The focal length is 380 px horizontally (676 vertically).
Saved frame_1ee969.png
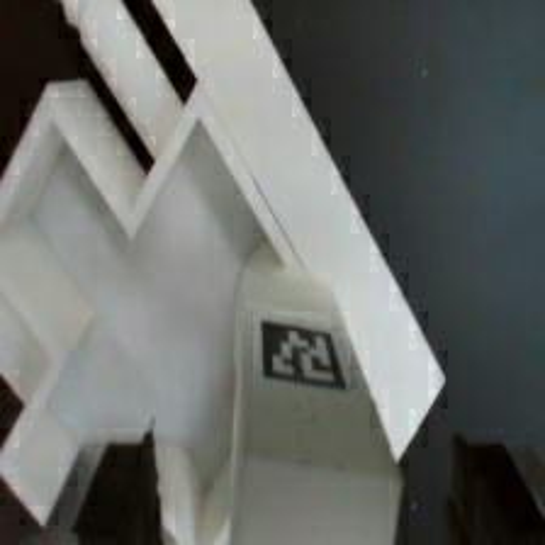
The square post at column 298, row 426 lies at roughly 7.7 cm from the camera.
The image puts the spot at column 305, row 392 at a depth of 8.5 cm.
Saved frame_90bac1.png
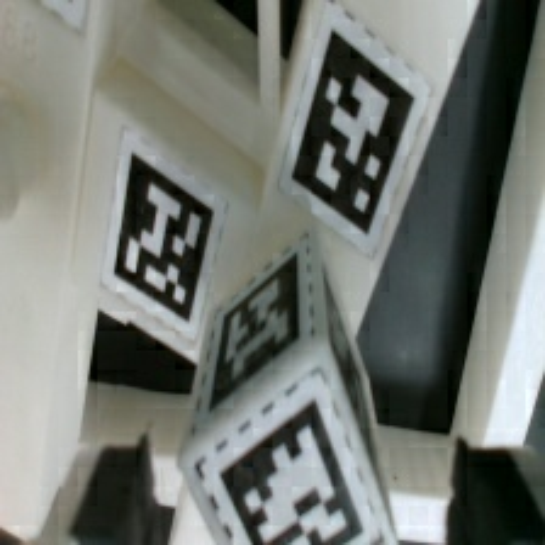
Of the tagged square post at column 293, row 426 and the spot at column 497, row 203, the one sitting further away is the spot at column 497, row 203.
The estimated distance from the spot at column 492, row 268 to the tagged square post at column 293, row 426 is 17.1 cm.
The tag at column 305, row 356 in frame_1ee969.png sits 9.6 cm from the camera.
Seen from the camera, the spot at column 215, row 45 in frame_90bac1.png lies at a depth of 9.4 cm.
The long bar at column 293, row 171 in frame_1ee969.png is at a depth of 12.2 cm.
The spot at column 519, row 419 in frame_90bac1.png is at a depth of 19.2 cm.
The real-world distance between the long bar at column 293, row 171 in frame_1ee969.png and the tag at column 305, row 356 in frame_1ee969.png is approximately 4.0 cm.
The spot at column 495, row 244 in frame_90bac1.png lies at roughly 19.8 cm from the camera.
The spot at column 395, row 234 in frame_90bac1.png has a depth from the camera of 20.2 cm.
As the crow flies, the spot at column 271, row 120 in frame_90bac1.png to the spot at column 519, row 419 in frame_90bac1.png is 17.0 cm.
